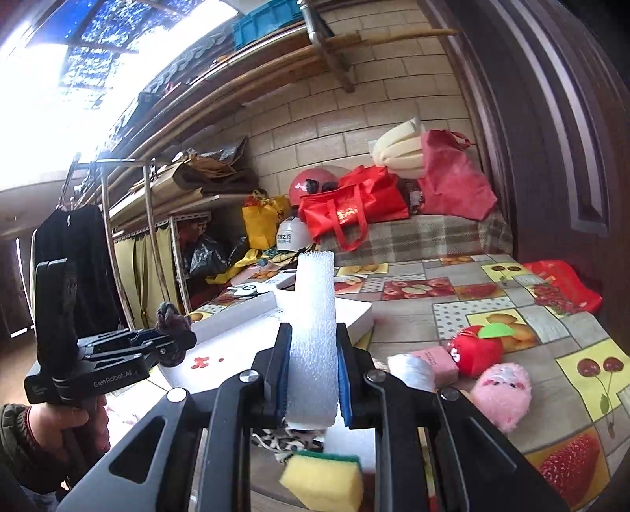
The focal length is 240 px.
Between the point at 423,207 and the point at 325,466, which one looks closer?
the point at 325,466

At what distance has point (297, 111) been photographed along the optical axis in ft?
3.842

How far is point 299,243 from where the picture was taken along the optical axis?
1.089 metres

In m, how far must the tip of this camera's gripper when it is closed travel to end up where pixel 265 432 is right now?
0.112

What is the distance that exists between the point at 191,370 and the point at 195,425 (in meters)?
0.320

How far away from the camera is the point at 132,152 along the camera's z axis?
1.224 meters

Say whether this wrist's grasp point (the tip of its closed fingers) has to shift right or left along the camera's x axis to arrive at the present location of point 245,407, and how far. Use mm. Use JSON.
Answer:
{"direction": "left", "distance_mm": 21}

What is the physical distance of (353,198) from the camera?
0.862 meters

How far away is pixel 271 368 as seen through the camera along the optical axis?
79mm

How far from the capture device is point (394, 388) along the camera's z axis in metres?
0.067

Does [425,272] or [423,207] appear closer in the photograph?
[425,272]

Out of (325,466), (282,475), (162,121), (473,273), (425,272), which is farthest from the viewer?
(162,121)

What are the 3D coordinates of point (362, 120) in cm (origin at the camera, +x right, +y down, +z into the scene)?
(25.4, -75.1, 106.4)

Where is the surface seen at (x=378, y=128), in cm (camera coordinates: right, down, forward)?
(33.0, -69.7, 104.6)

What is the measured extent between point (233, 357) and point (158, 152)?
1694 mm

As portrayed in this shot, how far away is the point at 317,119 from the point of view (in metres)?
1.145

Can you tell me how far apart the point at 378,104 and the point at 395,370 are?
1.260 m

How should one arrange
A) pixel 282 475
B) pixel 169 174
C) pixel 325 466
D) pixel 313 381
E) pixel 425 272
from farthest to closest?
1. pixel 169 174
2. pixel 425 272
3. pixel 282 475
4. pixel 325 466
5. pixel 313 381

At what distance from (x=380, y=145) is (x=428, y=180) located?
0.256m

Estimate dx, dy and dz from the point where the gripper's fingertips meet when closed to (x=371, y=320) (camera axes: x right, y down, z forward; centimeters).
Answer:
(9.5, 5.1, 25.2)

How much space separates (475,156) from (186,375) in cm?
127.0

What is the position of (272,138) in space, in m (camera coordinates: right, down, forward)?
(-0.235, -0.753, 1.266)

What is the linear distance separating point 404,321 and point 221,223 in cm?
130.6

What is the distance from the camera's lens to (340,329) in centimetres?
10.2

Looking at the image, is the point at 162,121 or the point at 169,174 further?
the point at 162,121

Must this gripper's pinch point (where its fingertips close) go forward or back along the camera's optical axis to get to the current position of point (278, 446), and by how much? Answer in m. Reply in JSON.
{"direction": "forward", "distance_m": 0.025}

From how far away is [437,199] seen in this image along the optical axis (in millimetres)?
739
